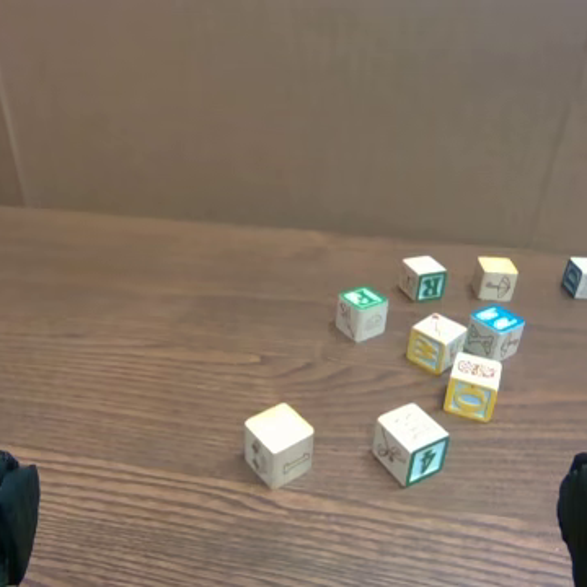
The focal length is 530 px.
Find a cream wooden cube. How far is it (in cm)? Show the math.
Location: (278, 431)
Endpoints: (263, 411), (296, 477)
Size in pixels = sqrt((296 - 263)^2 + (477 - 411)^2) = 74 px
Actual size: about 4.1 cm
Distance from the camera = focal length * actual size / size in pixels = 530 * 4.1 / 74 = 29.4 cm
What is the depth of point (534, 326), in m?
0.449
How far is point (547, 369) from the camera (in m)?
0.400
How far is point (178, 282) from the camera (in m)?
0.509
